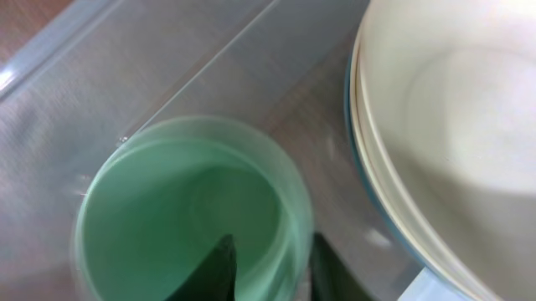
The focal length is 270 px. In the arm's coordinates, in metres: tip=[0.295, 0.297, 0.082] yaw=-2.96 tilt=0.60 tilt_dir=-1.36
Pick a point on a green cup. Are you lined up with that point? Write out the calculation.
Green cup: at (235, 189)
Where the gripper would land if lowered straight down: (268, 226)
Error right in the image ≈ -0.020 m
Error up in the image ≈ 0.023 m
Image right, in the arm's axes = (cos(yaw), sin(yaw)) = (cos(-2.96), sin(-2.96)) = (-0.984, -0.181)
Image up, in the arm's axes = (-sin(yaw), cos(yaw)) = (0.181, -0.984)
Move = error right × image right + error up × image up = -0.020 × (-0.984, -0.181) + 0.023 × (0.181, -0.984) = (0.024, -0.019) m
New position = tip + move = (0.295, 0.297) + (0.024, -0.019) = (0.319, 0.278) m
Distance to move = √(0.024² + (-0.019)²) = 0.031 m
Lined up (within 0.02 m)? 0.031 ≥ 0.02, so no
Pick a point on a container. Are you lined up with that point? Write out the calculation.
Container: at (444, 71)
Where the gripper would land if lowered straight down: (268, 226)
Error right in the image ≈ 0.110 m
Error up in the image ≈ 0.096 m
Image right, in the arm's axes = (cos(yaw), sin(yaw)) = (cos(-2.96), sin(-2.96)) = (-0.984, -0.181)
Image up, in the arm's axes = (-sin(yaw), cos(yaw)) = (0.181, -0.984)
Move = error right × image right + error up × image up = 0.110 × (-0.984, -0.181) + 0.096 × (0.181, -0.984) = (-0.091, -0.114) m
New position = tip + move = (0.295, 0.297) + (-0.091, -0.114) = (0.204, 0.183) m
Distance to move = √((-0.091)² + (-0.114)²) = 0.146 m
Lined up (within 0.02 m)? 0.146 ≥ 0.02, so no
